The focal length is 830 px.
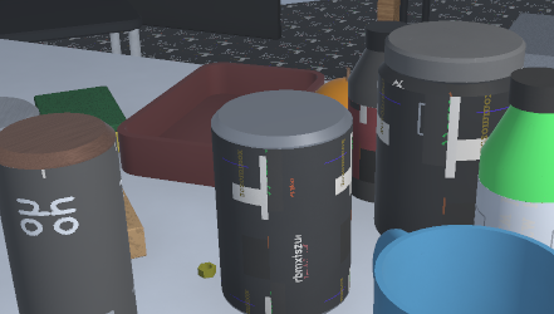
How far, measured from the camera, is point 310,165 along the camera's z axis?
0.408m

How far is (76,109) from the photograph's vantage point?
0.683m

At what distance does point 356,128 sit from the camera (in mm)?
560

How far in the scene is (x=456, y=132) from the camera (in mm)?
461

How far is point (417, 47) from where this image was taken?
1.539 feet

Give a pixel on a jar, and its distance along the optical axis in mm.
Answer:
(439, 118), 459 mm

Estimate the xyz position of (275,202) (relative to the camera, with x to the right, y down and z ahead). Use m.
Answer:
(-0.001, 0.023, 0.414)

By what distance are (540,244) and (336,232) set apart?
11.0cm

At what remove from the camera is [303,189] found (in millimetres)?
412

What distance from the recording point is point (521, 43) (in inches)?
18.53

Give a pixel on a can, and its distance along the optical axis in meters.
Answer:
(69, 259), 0.348 meters

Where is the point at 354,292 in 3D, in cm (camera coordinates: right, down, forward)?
(4.5, 7.7, 47.4)

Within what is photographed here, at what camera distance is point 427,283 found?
39.0 centimetres
